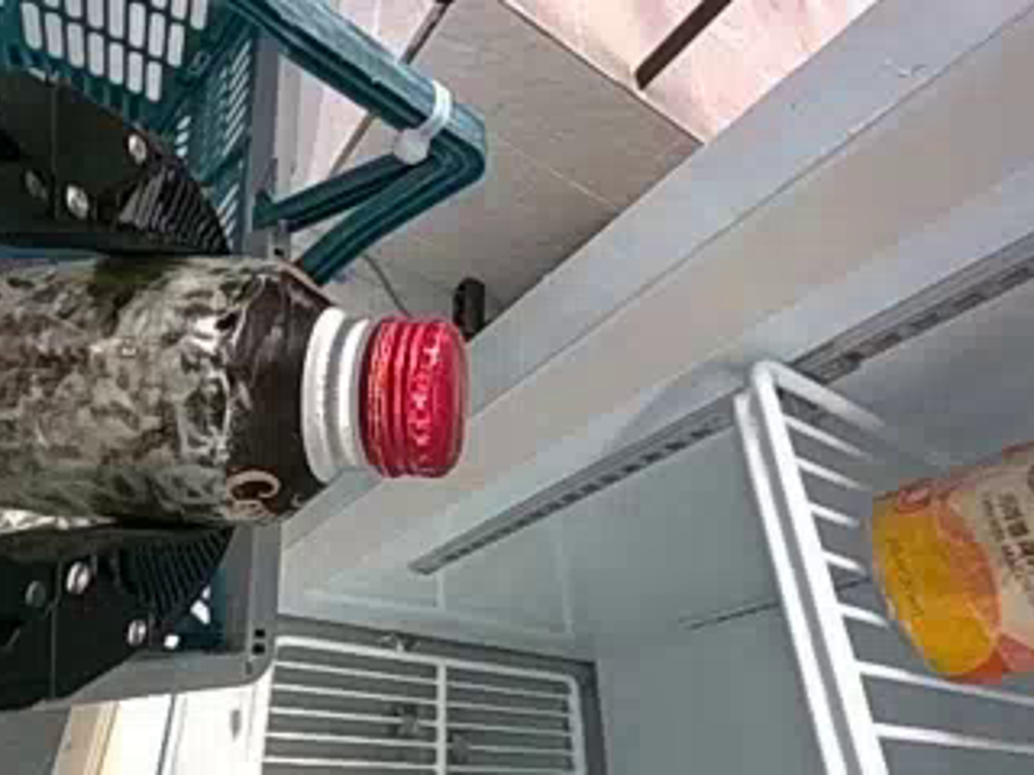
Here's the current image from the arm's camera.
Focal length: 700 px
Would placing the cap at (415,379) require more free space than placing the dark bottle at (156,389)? no
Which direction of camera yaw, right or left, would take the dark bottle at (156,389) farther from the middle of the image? right
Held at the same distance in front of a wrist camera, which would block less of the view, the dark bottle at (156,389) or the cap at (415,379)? the cap
